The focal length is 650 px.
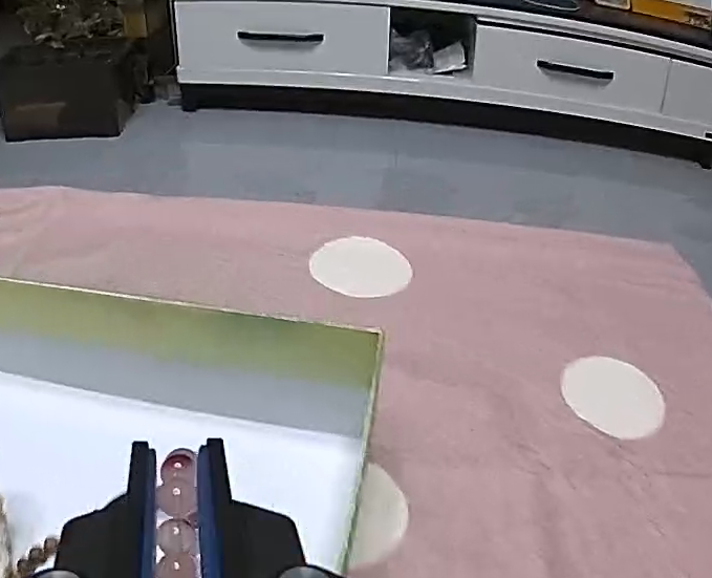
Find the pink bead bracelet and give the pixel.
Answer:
(175, 559)

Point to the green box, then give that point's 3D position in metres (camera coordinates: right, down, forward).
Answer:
[86,313], at (-0.133, 0.012, 0.300)

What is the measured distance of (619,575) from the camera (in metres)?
0.272

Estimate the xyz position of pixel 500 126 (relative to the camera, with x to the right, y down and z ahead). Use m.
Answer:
(0.441, -0.466, 1.833)

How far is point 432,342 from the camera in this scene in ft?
1.305

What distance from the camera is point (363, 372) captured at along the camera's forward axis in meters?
0.301

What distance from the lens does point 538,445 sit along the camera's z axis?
33.6 cm

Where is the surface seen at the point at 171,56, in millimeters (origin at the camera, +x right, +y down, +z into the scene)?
(-539, -723, 1839)

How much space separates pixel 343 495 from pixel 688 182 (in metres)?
1.820

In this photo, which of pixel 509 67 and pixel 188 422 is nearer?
pixel 188 422

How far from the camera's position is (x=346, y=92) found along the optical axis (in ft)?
5.904

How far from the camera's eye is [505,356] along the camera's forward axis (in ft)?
1.290

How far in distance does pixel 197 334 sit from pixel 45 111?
5.280ft

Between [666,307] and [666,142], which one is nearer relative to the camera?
[666,307]

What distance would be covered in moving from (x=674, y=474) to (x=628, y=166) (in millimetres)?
1647

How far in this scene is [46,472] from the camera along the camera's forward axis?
28.5cm

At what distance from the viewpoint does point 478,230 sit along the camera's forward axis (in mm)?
507

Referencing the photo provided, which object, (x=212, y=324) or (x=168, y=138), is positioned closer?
(x=212, y=324)

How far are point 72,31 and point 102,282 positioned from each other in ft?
5.341
